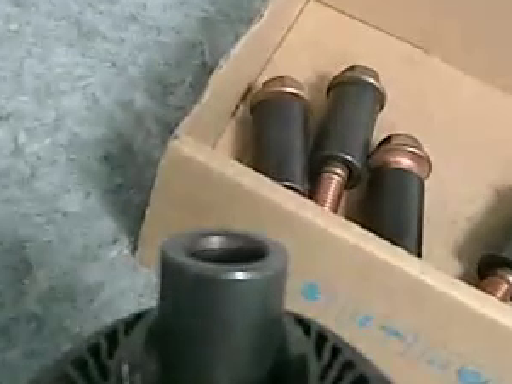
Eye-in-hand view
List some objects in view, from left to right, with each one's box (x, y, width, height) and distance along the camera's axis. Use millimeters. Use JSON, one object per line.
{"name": "bolt with black sleeve", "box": [311, 65, 75, 147], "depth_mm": 252}
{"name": "bolt with black sleeve", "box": [361, 133, 71, 124], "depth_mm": 239}

